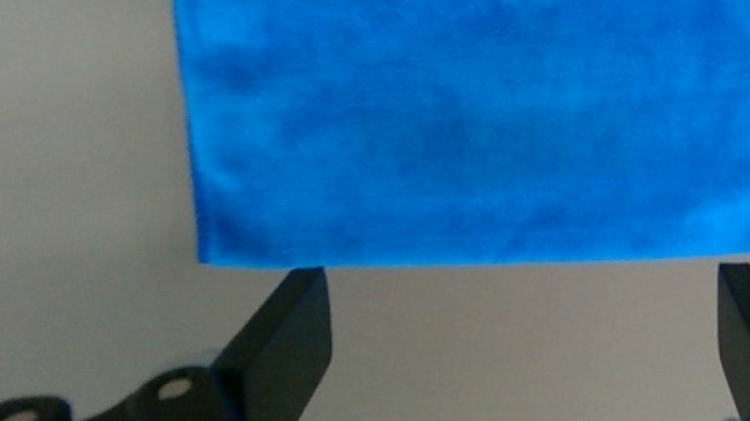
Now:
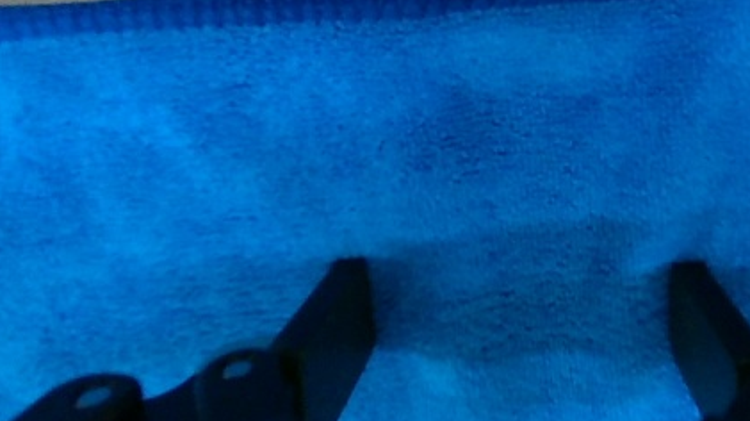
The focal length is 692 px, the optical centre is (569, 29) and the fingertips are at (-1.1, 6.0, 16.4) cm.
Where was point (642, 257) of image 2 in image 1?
[577, 82]
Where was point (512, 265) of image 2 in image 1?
[517, 86]
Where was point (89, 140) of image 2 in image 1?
[320, 23]
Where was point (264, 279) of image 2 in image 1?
[395, 92]
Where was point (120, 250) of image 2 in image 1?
[327, 77]
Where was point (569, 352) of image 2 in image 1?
[545, 130]
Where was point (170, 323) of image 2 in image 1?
[348, 114]
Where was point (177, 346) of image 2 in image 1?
[350, 127]
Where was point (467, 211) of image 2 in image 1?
[497, 59]
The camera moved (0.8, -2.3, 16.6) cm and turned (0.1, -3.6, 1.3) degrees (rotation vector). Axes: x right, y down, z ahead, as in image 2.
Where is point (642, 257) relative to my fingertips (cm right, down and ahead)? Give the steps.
Same point in image 1: (577, 82)
Lens distortion: small
Without the rotation = (577, 82) rotated by (-0.1, 3.6, -1.3) degrees = (622, 83)
Shift in y = 83 - 257 = -174 px
Pixels from centre = 83 - 29 = 54 px
Depth = (focal length × move down - pixels from centre × move ahead) / shift = (692 × (-2.3) - 54 × 16.6) / (-174) = (-1591.6 - 896.4) / (-174) = -2488 / (-174) = 14.3 cm
Right of the camera = (x - centre x) × depth / focal length = (642 - 569) × 14.3 / 692 = 1.5 cm
Down from the camera = (y - centre y) × depth / focal length = (257 - 29) × 14.3 / 692 = 4.7 cm
Offset = (right, down, depth) - fingertips = (1.5, 4.7, 14.3) - (-1.1, 6.0, 16.4) = (2.6, -1.3, -2.1) cm
Is that point where the fingertips would close? maybe
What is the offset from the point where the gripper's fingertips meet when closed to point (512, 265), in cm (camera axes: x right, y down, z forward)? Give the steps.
Same point in image 1: (517, 86)
Lens distortion: small
Without the rotation = (517, 86) rotated by (-0.1, 3.6, -1.3) degrees = (562, 88)
Shift in y = 88 - 265 = -177 px
Pixels from centre = 88 - 29 = 59 px
Depth = (focal length × move down - pixels from centre × move ahead) / shift = (692 × (-2.3) - 59 × 16.6) / (-177) = (-1591.6 - 979.4) / (-177) = -2571 / (-177) = 14.5 cm
Right of the camera = (x - centre x) × depth / focal length = (512 - 569) × 14.5 / 692 = -1.2 cm
Down from the camera = (y - centre y) × depth / focal length = (265 - 29) × 14.5 / 692 = 4.9 cm
Offset = (right, down, depth) - fingertips = (-1.2, 4.9, 14.5) - (-1.1, 6.0, 16.4) = (-0.1, -1.1, -1.9) cm
Is that point where the fingertips would close? maybe
